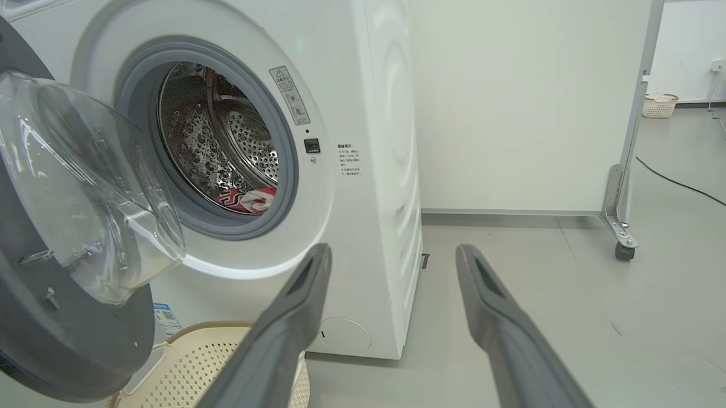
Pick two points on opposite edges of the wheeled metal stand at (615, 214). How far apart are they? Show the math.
Physical span ≈ 25.2 cm
Edges: (609, 175), (624, 260)
Span in pixels = √((624 - 609)² + (260 - 175)²) = 86 px
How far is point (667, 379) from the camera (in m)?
0.554
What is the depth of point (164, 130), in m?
0.587
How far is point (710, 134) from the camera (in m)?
1.788
